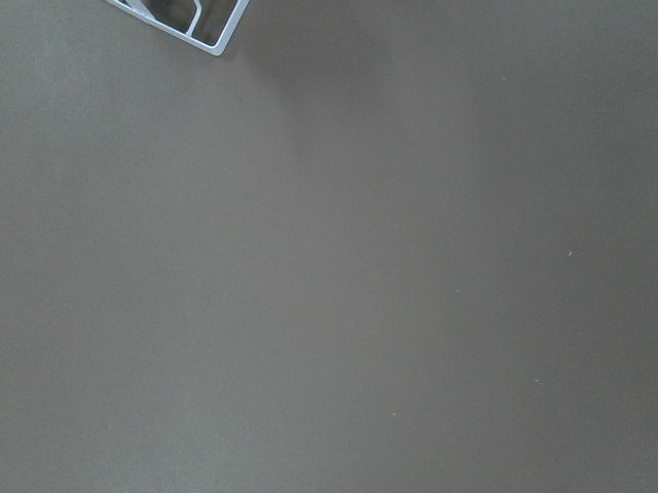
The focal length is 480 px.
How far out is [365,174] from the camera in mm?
378

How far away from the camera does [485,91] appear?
375mm

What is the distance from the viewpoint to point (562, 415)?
0.365 m

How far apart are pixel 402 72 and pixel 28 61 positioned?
309 mm

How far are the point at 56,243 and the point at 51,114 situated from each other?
4.21 inches

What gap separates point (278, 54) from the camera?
38.4 cm

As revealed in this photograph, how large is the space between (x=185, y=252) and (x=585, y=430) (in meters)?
0.340

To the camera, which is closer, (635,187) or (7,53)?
(635,187)

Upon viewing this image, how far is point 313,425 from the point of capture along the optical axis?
0.375m

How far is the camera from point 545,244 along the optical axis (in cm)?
36.9

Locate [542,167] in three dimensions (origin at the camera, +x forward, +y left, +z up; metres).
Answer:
(0.371, -0.165, 0.063)

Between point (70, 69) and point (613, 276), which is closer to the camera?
point (613, 276)

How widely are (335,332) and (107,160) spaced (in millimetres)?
231

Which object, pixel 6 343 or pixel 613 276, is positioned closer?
pixel 613 276

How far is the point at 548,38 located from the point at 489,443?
1.045 feet

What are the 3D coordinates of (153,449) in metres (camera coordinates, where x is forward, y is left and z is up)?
(0.381, 0.140, -0.160)

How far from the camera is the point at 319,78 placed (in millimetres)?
382

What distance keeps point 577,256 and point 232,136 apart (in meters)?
0.286

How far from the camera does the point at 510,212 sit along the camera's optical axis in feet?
1.219

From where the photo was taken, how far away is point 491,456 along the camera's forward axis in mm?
367

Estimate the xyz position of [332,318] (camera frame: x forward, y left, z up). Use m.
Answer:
(0.376, -0.002, -0.055)
